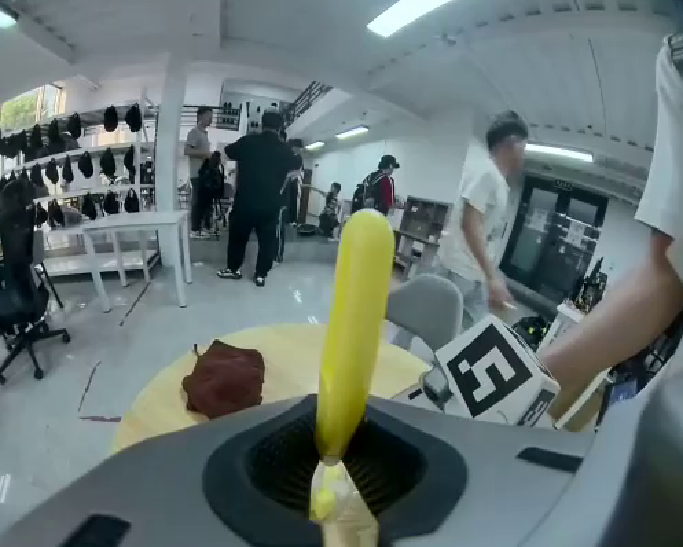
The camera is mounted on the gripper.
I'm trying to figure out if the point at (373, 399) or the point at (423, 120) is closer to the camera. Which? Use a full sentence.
Of the point at (423, 120) and the point at (373, 399), the one nearer the lens is the point at (373, 399).
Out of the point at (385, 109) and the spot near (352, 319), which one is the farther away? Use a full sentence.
Between the spot near (352, 319) and the point at (385, 109), the one that lies farther from the camera is the point at (385, 109).
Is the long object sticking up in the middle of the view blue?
No, it is yellow.
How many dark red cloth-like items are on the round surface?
There is one dark red cloth-like item on it.
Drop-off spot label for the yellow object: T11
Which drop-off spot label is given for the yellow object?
The yellow object's drop-off spot is labelled T11.
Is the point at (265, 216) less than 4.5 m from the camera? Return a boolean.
True
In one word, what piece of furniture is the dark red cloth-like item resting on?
Table
